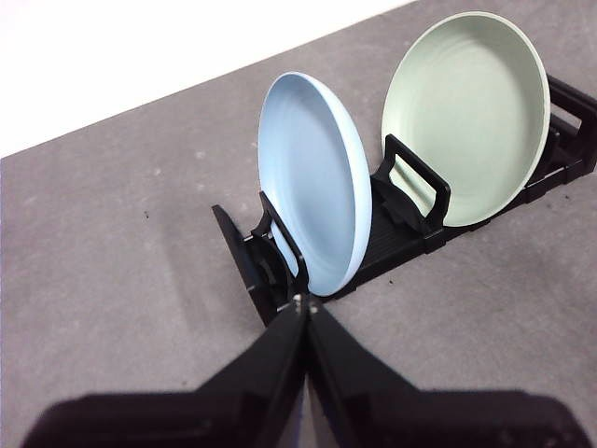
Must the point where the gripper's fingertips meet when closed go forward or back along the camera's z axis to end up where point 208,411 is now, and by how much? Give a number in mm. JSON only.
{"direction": "back", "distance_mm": 78}

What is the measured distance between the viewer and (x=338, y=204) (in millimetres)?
380

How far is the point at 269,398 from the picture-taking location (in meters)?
0.075

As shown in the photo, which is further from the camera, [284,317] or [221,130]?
[221,130]

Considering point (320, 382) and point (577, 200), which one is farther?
point (577, 200)

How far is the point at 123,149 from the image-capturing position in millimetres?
660

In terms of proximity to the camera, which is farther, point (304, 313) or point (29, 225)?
point (29, 225)

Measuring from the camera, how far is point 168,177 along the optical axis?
59.9cm

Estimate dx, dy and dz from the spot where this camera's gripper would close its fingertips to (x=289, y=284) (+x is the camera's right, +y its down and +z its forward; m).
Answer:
(-0.016, 0.032, 0.285)

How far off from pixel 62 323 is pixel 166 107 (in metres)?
0.400

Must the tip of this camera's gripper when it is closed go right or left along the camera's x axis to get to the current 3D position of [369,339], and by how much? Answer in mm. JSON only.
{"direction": "right", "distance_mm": 60}

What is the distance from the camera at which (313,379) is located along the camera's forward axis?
4.17 inches

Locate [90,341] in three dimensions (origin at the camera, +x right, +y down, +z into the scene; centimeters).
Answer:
(-22.4, 12.1, 44.4)

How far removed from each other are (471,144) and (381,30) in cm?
42.0

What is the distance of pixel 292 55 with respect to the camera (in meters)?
0.759

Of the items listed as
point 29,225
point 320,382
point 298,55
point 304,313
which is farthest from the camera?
point 298,55

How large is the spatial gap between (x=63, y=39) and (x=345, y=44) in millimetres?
446

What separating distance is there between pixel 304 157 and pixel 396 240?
0.131 metres

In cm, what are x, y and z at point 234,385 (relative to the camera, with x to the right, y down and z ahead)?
(-1.3, 3.0, 7.9)

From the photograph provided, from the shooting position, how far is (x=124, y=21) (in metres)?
0.644

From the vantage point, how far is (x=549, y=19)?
26.64 inches

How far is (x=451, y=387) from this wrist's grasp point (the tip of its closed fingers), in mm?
273

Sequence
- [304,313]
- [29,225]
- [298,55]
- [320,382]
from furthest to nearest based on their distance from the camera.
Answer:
[298,55] > [29,225] > [304,313] > [320,382]

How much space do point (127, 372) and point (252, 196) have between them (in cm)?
24.8

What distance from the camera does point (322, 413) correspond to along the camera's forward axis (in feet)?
0.312

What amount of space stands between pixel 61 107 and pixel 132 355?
471mm

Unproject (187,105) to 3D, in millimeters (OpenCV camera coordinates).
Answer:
(-199, -199, 713)
